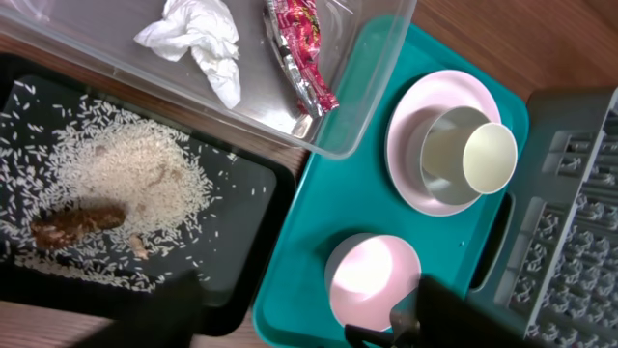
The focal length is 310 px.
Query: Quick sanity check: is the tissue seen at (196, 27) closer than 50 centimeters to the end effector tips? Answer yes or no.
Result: Yes
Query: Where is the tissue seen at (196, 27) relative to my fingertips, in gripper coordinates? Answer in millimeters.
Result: 92 millimeters to the left / 68 millimeters up / 208 millimeters forward
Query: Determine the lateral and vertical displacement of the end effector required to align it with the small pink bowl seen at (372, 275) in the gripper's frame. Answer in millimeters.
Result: 80 millimeters to the right / 223 millimeters down
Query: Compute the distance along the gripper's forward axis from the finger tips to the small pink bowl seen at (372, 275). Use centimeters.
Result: 23.6 centimeters
